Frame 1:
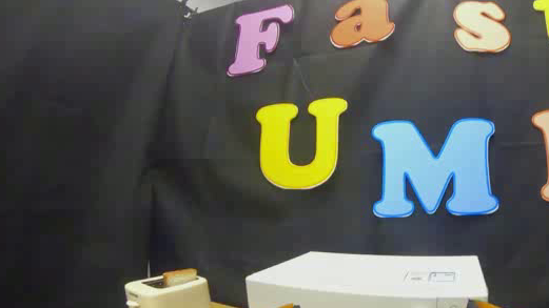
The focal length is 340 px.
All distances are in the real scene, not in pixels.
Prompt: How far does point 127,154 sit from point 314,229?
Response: ~77.8 centimeters

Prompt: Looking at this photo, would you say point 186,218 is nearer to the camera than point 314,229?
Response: No.

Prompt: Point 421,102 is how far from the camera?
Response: It's roughly 93.2 centimeters from the lens.

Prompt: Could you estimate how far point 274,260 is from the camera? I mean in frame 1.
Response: Somewhere near 104.1 centimeters.

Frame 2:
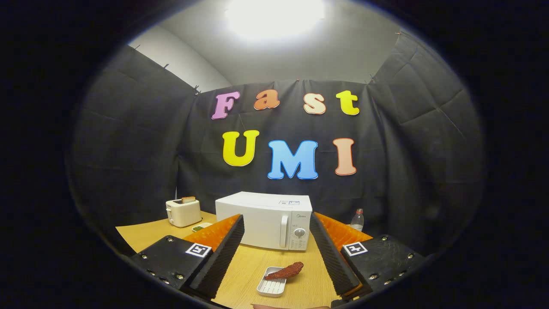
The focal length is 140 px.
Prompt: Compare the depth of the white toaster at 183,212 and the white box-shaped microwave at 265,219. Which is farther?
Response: It's the white toaster.

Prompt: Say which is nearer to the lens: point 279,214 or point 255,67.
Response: The nearer one is point 279,214.

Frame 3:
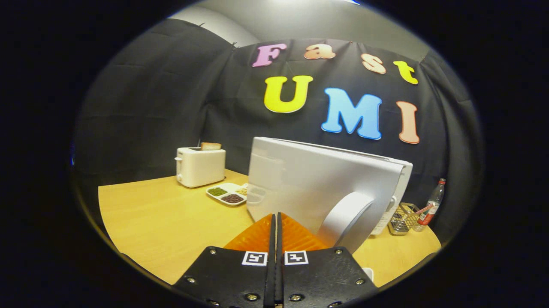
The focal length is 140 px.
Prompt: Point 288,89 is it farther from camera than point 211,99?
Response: No.

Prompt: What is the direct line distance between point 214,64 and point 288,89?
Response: Approximately 74.8 centimeters.

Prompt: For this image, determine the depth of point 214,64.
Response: Close to 82.6 centimeters.

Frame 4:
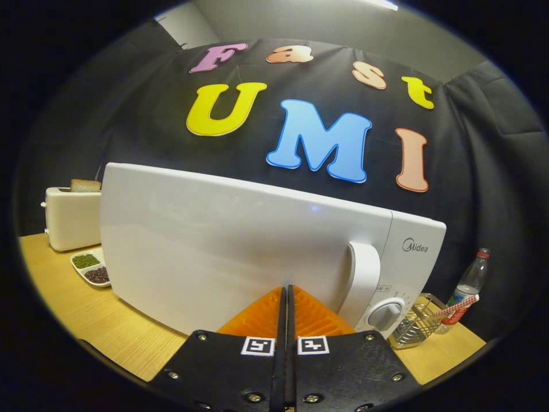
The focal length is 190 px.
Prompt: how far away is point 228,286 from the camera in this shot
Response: Roughly 14.5 centimeters from the viewpoint.

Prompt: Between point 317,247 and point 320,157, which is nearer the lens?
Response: That's point 317,247.

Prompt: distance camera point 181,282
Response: Point 181,282 sits about 15.2 centimeters away.

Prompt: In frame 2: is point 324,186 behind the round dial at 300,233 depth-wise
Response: Yes.

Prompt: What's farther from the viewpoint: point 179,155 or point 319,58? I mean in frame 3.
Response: I'd go with point 319,58.

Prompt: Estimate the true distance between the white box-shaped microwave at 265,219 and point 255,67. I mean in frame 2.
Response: I get 277.6 centimeters.

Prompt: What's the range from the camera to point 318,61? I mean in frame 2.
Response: It's roughly 174.7 centimeters from the lens.

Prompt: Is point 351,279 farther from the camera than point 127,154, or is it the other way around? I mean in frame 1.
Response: Point 127,154 is deeper.

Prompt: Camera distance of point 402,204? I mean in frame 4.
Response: It's about 55.5 centimeters away.

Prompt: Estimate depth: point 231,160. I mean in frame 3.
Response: Maybe 90.8 centimeters.

